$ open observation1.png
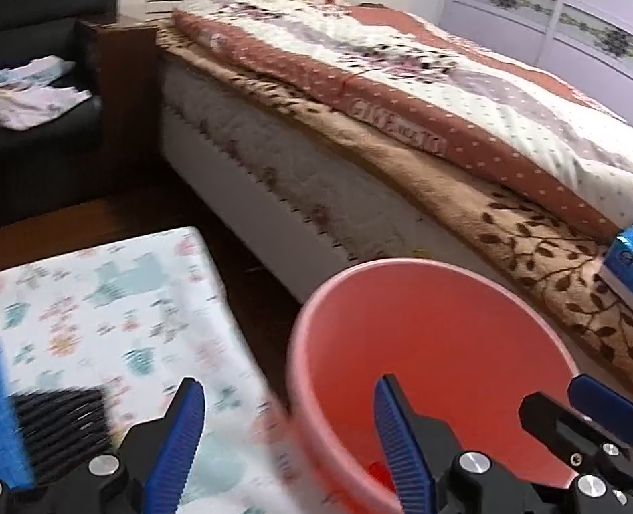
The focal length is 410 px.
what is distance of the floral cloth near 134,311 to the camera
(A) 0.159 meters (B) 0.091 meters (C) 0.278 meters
C
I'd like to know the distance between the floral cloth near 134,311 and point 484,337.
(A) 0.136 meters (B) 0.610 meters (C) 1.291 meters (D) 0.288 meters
D
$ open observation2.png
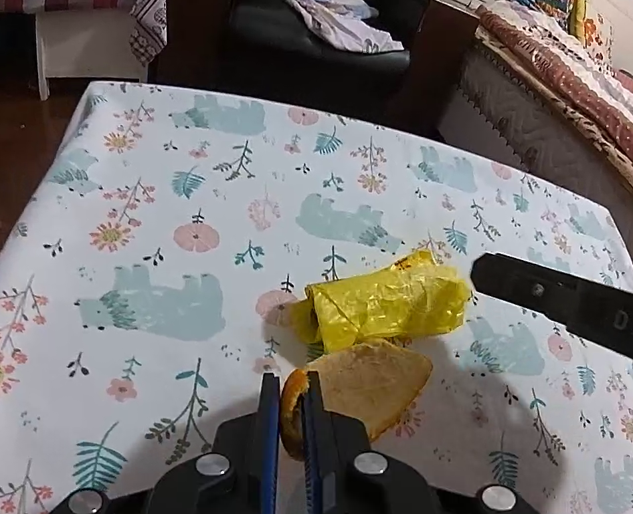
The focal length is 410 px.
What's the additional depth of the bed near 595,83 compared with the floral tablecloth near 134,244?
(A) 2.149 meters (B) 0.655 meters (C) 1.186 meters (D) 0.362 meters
B
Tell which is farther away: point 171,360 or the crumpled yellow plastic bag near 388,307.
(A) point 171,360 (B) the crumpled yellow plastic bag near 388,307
B
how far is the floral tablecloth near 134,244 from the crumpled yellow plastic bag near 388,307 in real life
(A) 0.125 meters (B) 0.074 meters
A
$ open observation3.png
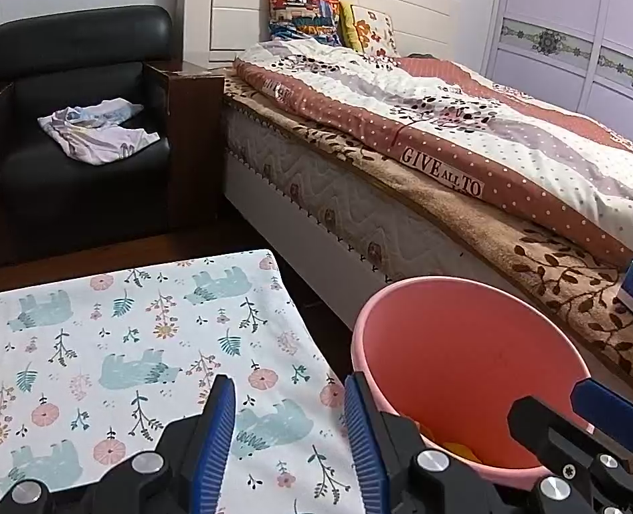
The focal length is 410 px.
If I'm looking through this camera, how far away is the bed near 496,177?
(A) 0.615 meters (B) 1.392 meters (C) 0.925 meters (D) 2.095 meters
A
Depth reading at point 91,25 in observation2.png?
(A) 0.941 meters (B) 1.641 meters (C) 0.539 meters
A
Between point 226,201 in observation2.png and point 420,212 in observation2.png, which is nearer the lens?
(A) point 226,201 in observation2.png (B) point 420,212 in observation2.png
A
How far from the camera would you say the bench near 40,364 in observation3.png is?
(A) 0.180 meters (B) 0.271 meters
B
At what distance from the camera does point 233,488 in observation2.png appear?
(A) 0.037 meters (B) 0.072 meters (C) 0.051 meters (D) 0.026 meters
B
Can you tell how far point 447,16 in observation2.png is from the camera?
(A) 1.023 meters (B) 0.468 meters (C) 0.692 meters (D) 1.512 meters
A
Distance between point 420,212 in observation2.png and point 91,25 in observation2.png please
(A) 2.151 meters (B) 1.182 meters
B
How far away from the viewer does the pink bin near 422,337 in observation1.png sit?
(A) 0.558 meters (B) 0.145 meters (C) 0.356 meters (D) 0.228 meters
C
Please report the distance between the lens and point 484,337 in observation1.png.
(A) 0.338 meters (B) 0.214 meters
A
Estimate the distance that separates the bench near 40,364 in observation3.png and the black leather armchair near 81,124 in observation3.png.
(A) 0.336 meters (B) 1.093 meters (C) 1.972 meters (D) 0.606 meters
B
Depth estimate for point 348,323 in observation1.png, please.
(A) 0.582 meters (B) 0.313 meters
B
